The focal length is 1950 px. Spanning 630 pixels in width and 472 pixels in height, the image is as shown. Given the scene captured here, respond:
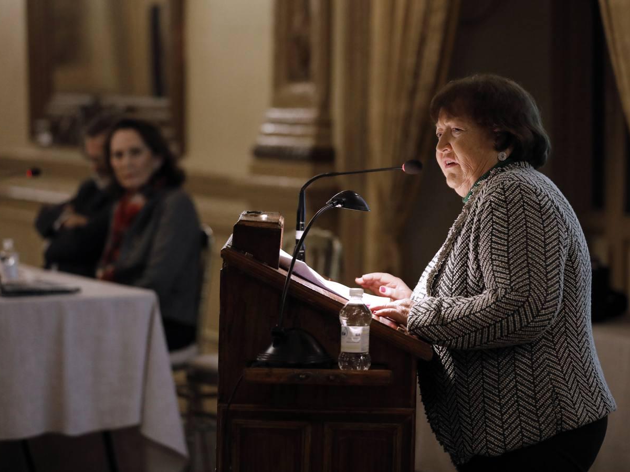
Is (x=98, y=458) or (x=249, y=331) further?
(x=98, y=458)

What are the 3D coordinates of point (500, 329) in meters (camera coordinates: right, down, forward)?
(0.36, 0.18, 3.78)

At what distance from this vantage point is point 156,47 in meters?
13.3

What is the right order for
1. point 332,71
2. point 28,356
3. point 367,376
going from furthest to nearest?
1. point 332,71
2. point 28,356
3. point 367,376

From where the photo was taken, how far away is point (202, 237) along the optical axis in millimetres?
9169

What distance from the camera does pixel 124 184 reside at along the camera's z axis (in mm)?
9618

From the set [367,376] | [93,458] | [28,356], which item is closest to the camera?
[367,376]

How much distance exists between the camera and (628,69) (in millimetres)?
6936

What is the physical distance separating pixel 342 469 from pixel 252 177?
6995 millimetres

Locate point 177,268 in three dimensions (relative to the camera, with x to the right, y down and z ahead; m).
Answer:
(-0.63, 0.15, 8.91)

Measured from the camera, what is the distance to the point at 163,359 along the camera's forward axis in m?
7.78

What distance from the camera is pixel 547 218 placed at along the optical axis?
384cm

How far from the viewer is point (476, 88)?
407 cm

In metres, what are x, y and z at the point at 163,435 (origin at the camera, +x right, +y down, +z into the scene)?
(-0.60, 0.79, 7.71)

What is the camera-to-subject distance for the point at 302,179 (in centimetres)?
1032

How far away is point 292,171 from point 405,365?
6.48 m

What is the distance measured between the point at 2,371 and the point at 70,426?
38 cm

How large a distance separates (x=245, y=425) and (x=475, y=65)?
19.0 feet

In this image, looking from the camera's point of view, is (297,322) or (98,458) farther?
(98,458)

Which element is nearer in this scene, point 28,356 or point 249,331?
point 249,331

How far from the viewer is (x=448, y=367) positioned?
13.7ft

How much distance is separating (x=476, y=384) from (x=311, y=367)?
39cm

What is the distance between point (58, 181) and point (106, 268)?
5.86 m
